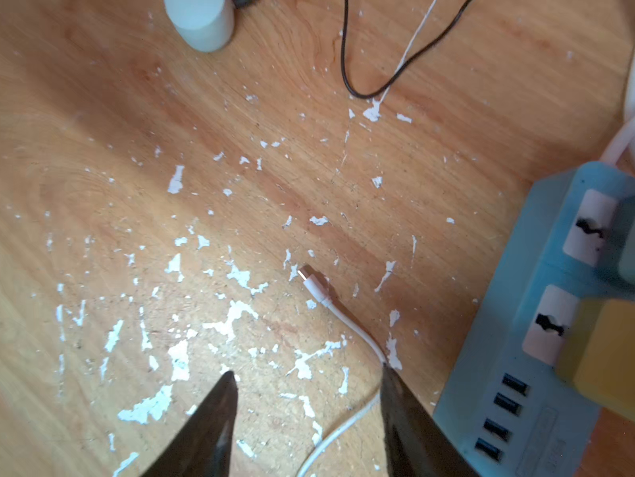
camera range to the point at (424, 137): 17.6 centimetres.
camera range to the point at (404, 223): 17.2 centimetres.
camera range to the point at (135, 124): 18.7 centimetres.
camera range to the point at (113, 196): 18.3 centimetres.
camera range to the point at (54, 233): 18.3 centimetres.
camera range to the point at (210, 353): 17.2 centimetres.
